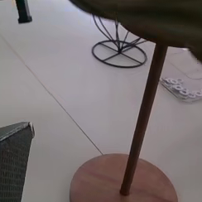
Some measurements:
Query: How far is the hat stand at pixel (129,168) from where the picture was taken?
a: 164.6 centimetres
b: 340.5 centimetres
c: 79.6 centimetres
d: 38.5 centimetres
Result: d
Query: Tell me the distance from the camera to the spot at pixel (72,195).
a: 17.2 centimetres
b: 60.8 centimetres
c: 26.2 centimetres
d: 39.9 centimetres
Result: d
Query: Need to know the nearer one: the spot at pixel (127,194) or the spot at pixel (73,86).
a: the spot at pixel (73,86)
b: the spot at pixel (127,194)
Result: b
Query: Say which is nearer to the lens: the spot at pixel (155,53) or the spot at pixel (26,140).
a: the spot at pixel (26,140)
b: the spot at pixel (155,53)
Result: a
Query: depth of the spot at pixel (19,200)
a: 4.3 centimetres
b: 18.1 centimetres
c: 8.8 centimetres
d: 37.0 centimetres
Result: c
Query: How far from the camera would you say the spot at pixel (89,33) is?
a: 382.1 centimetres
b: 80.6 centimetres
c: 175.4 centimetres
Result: b
